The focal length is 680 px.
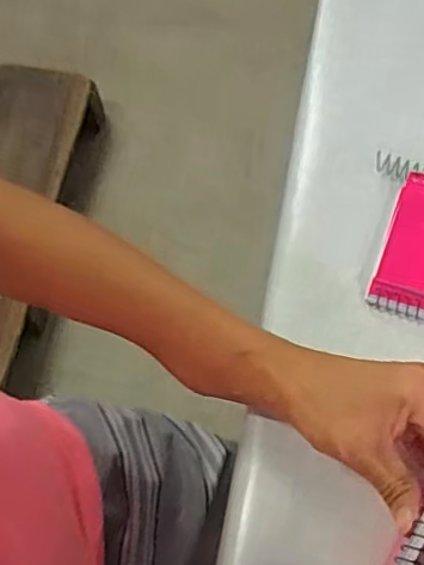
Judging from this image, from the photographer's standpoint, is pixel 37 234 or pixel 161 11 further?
pixel 161 11

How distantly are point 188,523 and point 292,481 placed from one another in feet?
0.638

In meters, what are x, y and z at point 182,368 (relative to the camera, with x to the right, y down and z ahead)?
(-0.017, 0.051, 0.394)

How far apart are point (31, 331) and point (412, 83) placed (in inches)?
40.08

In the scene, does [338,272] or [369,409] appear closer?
[369,409]

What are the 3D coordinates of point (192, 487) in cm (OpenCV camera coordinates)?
(-1.7, 17.8, 56.9)

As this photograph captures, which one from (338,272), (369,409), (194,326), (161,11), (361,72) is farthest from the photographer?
(161,11)

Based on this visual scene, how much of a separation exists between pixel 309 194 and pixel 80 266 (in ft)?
0.529

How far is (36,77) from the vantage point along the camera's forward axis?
1.492m

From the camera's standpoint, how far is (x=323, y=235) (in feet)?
1.484

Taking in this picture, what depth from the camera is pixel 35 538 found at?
1.474 feet

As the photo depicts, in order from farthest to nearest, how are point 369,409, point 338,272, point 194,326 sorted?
point 338,272 > point 194,326 > point 369,409

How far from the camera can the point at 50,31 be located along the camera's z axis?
1760 millimetres

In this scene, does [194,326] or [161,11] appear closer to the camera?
[194,326]

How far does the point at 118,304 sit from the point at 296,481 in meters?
0.147

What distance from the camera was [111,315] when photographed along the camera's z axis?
41.0 cm

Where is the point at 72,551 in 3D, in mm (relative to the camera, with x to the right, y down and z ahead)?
(-101, 195, 475)

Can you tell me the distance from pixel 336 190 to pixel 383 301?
85 millimetres

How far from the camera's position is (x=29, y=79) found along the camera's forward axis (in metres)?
1.508

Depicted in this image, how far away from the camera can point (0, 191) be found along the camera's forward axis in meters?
0.427

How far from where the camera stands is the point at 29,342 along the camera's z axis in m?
1.360

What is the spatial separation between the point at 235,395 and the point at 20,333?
1.052 metres

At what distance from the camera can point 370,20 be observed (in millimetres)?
528
